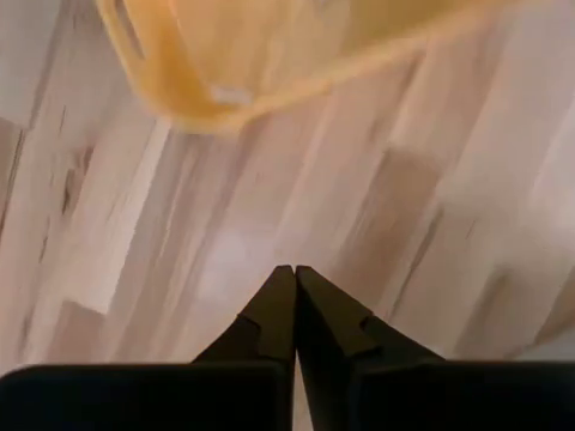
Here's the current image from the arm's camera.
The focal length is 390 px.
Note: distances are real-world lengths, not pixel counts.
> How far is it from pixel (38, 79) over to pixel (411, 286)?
27.8 cm
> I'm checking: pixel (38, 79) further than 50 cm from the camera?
No
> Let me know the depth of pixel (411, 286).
25.3 cm
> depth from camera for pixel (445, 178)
24.6 cm
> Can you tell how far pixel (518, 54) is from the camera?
23.7 cm
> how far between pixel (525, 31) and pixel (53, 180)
31.0 cm
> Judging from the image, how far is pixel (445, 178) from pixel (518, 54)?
8.3 cm
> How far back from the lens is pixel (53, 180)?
25.0 cm
